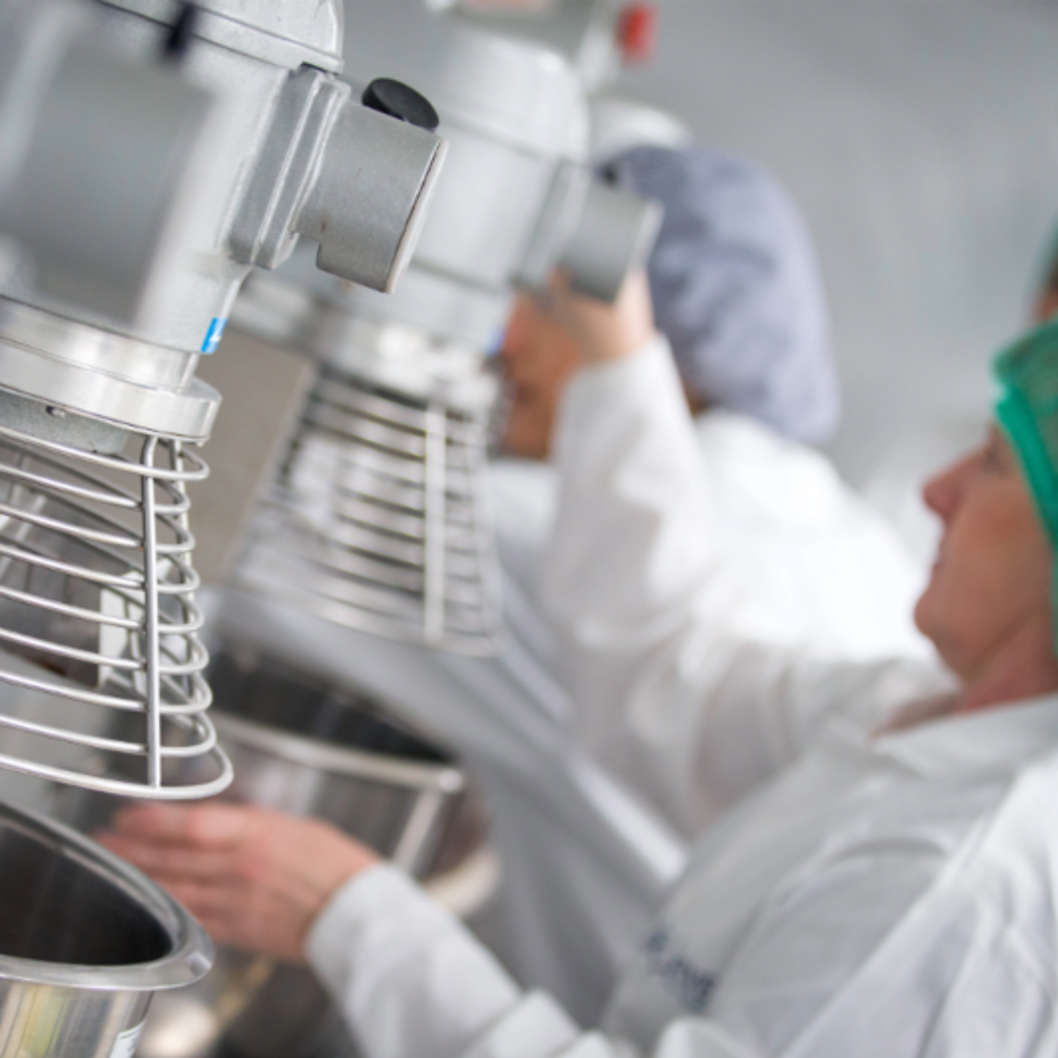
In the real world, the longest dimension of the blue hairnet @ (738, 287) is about thirty centimetres.
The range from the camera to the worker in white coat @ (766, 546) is two hundred seven centimetres.
